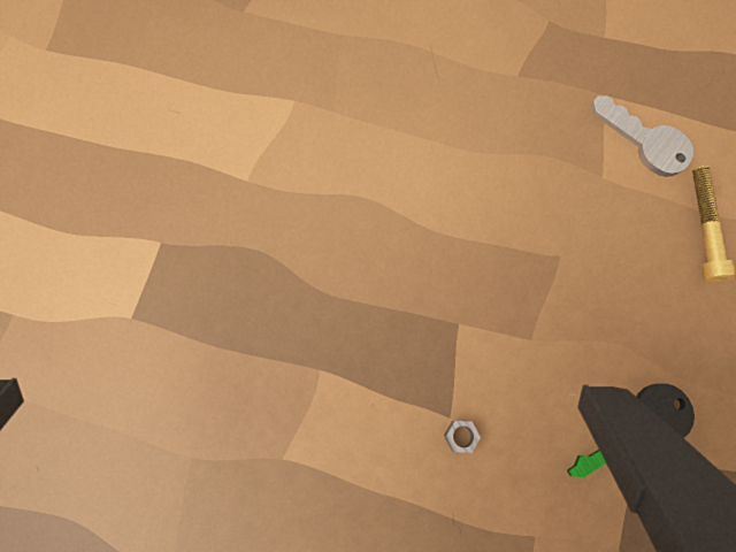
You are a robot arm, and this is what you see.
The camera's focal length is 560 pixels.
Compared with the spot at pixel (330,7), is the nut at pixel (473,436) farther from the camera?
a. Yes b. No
b. No
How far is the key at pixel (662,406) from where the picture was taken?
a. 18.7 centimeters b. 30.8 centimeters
a. 18.7 centimeters
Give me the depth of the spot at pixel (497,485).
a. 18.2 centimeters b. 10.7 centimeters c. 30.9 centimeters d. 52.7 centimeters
a. 18.2 centimeters
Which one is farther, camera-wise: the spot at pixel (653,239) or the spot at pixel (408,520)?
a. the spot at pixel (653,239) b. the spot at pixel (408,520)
a. the spot at pixel (653,239)
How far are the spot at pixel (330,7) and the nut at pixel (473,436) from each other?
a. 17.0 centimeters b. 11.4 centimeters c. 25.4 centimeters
a. 17.0 centimeters
